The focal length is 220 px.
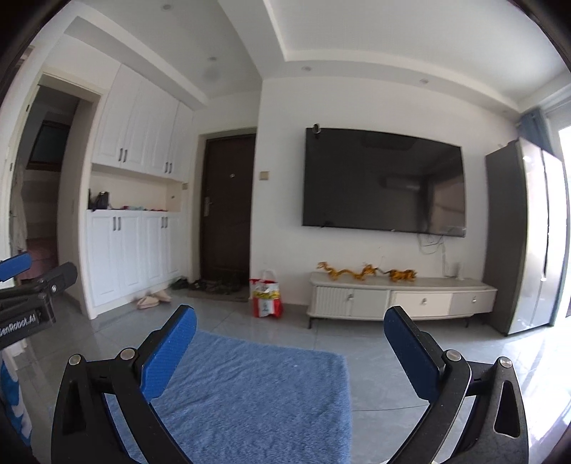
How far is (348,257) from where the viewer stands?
1.87m

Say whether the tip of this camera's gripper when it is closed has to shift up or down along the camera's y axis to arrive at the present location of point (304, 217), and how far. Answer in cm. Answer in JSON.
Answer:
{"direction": "up", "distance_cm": 25.3}

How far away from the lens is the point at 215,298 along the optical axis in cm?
223.6

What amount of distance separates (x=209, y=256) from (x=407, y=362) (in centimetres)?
300.6

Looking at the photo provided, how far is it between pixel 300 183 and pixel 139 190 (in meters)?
1.88

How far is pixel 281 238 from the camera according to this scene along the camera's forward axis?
1.99 m

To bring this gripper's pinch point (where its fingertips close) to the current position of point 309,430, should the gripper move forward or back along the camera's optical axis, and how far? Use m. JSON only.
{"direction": "forward", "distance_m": 0.174}

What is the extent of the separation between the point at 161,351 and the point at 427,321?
2.20m

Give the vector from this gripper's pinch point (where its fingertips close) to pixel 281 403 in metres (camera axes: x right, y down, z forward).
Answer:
(-0.021, 0.309, 0.254)

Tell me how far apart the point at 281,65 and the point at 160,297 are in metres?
2.64

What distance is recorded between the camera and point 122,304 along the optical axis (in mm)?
1668

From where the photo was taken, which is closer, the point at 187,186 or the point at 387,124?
the point at 387,124

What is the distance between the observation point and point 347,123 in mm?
1787

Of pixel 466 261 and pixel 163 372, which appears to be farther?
pixel 466 261

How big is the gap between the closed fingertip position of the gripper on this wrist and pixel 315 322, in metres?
1.81

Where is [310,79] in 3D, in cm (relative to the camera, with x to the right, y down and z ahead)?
(20.8, -168.5, 180.6)

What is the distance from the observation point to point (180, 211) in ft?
8.64

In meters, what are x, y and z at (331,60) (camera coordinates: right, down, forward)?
(0.379, -1.698, 1.490)

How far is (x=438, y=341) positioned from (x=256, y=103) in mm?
3142

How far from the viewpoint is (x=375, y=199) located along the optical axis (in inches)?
68.81

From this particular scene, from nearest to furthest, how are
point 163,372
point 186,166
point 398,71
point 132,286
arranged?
1. point 163,372
2. point 398,71
3. point 132,286
4. point 186,166

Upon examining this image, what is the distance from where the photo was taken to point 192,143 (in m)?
2.55

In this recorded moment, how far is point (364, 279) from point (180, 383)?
5.225 ft

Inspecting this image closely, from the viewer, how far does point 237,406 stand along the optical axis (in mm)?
365

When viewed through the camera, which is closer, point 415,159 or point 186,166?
point 415,159

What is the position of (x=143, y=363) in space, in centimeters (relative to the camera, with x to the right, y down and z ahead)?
(-6.1, 5.0, 6.6)

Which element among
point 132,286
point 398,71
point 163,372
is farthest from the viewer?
point 132,286
